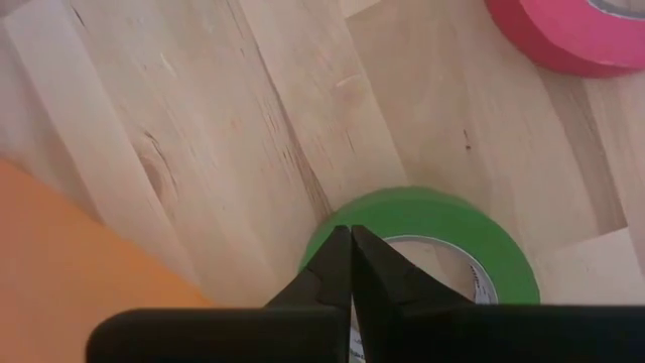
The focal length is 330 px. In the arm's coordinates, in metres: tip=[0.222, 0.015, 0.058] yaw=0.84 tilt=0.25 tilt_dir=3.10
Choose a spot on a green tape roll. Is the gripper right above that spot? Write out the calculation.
Green tape roll: pixel (399, 212)
Where the gripper would land: (357, 205)
Offset right in the picture ≈ 0.019 m
Offset up in the picture ≈ -0.002 m
Picture right, in the arm's axes = (cos(yaw), sin(yaw)) = (cos(0.84), sin(0.84)) = (0.667, 0.745)
Picture up, in the arm's axes = (-sin(yaw), cos(yaw)) = (-0.745, 0.667)
Move = offset right × picture right + offset up × picture up = 0.019 × (0.667, 0.745) + (-0.002) × (-0.745, 0.667) = (0.014, 0.013) m
New position = tip + move = (0.222, 0.015) + (0.014, 0.013) = (0.236, 0.028) m
Length of the move = √(0.014² + 0.013²) = 0.019 m
Lined up (within 0.02 m)? 0.019 < 0.02, so yes
